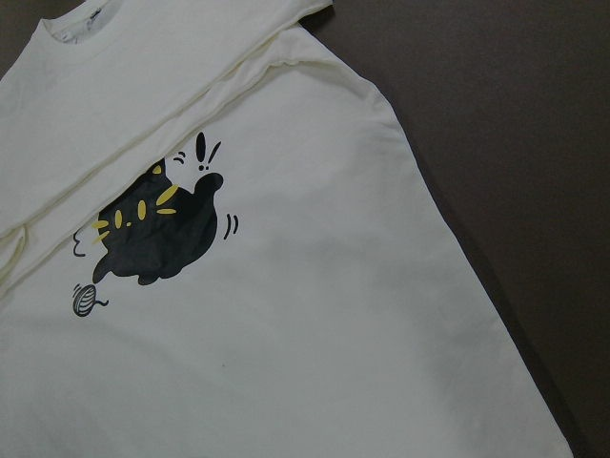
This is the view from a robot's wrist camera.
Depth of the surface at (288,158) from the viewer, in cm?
36.0 centimetres
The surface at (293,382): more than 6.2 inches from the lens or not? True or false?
true
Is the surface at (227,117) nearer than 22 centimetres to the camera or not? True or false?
false
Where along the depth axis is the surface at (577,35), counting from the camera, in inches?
11.4 inches
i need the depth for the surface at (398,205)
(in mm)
313 millimetres
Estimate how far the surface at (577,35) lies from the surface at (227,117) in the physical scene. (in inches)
10.8 inches
